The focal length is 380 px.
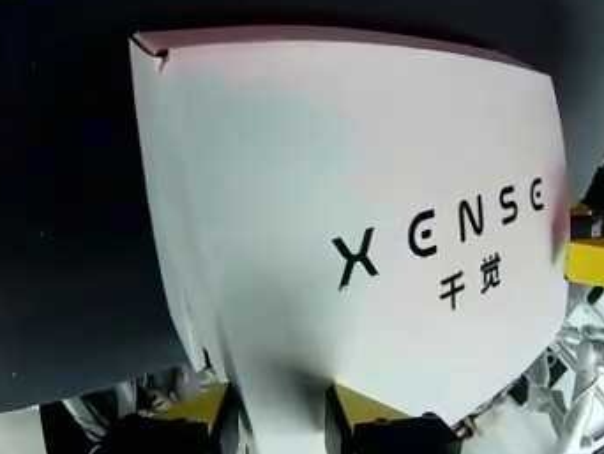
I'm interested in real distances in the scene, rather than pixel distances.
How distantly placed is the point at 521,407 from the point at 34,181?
5.92 metres

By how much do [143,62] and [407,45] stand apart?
78mm

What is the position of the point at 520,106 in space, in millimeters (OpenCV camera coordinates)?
(92, -52, 133)

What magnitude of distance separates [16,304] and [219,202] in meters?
0.13

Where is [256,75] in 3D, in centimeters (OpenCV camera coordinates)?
(-1.0, -3.6, 8.3)

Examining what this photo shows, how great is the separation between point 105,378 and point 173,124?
0.606 ft

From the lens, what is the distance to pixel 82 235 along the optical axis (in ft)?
0.44

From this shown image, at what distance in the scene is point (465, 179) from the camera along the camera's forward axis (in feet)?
0.39

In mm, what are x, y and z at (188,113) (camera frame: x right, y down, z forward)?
(-25, -25, 78)

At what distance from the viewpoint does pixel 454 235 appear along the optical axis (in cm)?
11.8

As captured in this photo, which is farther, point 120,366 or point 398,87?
point 120,366

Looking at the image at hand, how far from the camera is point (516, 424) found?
4.17m

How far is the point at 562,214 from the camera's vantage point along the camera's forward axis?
0.17 meters

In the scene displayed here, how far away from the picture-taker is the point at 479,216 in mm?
123

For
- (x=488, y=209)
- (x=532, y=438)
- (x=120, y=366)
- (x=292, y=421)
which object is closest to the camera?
(x=292, y=421)

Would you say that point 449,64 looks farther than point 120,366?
No

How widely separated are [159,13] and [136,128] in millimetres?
43

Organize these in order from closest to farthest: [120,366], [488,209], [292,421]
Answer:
[292,421], [488,209], [120,366]

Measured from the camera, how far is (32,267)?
5.05 inches

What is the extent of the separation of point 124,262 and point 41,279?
4.0 centimetres

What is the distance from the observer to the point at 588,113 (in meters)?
0.33

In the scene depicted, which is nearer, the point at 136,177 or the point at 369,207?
the point at 369,207

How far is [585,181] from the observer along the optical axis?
1.550 ft
